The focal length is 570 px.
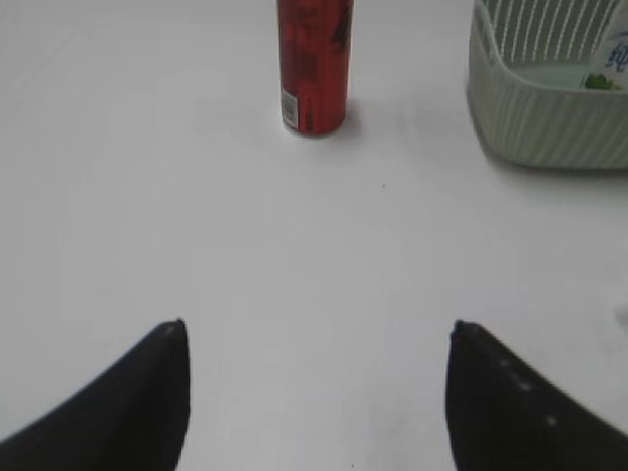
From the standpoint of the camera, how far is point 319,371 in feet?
1.16

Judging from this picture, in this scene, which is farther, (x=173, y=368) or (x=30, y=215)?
(x=30, y=215)

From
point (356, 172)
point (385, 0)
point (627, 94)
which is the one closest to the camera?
point (627, 94)

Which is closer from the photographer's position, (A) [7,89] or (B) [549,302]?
(B) [549,302]

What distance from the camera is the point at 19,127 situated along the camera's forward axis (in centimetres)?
48.9

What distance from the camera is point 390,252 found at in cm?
40.6

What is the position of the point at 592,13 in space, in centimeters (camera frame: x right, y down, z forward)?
(23.7, -19.0, 48.7)

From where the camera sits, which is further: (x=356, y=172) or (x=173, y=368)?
(x=356, y=172)

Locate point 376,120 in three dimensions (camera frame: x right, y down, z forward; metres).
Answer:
(0.054, -0.099, 0.484)

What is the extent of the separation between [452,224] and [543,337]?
3.88 inches

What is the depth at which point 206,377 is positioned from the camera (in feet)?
1.16

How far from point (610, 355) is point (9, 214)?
0.43 m

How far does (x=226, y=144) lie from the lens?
472mm

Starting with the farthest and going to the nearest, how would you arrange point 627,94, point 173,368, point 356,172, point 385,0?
point 385,0
point 356,172
point 627,94
point 173,368

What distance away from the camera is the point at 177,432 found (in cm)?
11.2

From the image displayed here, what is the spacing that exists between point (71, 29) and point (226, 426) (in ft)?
1.46

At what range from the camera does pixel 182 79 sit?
523mm

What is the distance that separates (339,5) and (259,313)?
22.2 centimetres

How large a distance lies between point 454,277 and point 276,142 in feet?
0.60

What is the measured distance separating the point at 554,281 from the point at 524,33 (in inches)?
9.27

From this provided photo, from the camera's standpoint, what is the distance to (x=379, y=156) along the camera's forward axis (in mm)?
460

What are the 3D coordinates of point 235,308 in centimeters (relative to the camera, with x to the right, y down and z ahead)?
(-5.3, 4.8, 38.1)

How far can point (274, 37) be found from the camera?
55.4 cm
